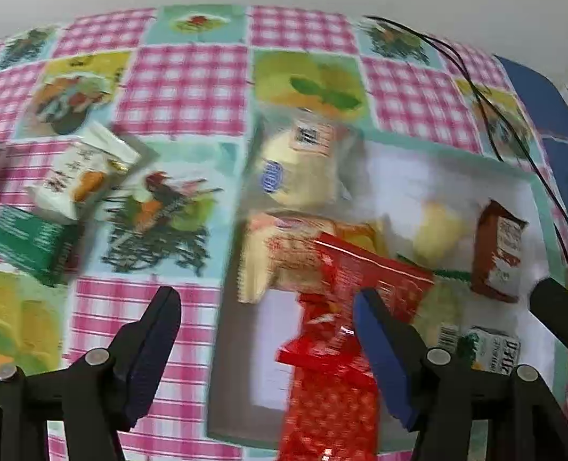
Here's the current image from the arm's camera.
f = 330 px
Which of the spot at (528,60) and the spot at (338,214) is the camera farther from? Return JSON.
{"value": "spot at (528,60)"}
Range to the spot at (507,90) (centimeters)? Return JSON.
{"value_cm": 35}
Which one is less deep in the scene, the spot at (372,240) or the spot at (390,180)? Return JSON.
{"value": "spot at (372,240)"}
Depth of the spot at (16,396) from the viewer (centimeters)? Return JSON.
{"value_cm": 5}
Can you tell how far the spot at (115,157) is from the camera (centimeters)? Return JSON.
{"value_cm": 23}
